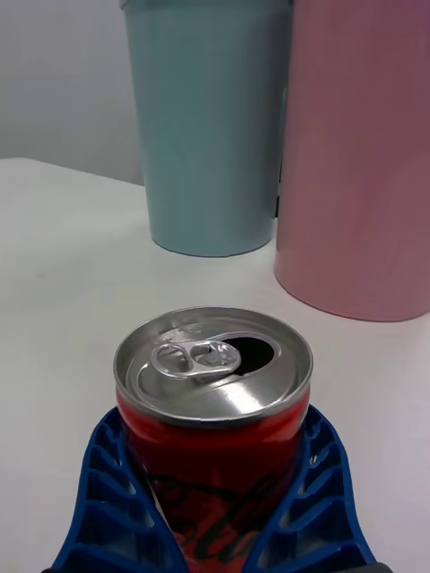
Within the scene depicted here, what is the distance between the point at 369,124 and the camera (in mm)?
209

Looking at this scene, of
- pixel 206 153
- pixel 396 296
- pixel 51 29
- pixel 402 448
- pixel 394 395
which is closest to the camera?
pixel 402 448

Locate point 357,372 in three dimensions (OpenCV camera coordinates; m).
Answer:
(0.097, 0.055, 0.232)

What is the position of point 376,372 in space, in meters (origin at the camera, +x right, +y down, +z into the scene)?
(0.110, 0.055, 0.232)

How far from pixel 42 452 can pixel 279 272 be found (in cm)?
23.1

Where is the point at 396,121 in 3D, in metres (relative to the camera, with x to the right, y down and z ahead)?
(0.108, -0.098, 0.203)

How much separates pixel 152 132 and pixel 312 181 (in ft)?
0.537

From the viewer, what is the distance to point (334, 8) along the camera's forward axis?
0.643 feet

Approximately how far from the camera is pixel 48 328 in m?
0.273

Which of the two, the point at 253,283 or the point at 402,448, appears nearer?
the point at 402,448

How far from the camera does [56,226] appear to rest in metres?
0.452

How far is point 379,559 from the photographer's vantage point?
0.468 ft

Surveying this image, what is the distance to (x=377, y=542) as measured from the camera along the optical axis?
0.148m

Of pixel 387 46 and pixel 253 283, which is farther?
pixel 253 283

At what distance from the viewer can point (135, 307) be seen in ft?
0.972

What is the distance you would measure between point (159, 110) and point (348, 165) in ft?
0.578

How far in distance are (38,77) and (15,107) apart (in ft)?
0.436

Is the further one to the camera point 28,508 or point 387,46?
point 387,46

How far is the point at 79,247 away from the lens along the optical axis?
0.398 m

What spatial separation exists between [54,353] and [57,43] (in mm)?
1330

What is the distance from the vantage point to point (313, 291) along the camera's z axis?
289 mm

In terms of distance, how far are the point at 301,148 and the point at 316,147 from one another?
16mm

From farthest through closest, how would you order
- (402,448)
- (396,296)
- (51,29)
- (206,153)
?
(51,29), (206,153), (396,296), (402,448)
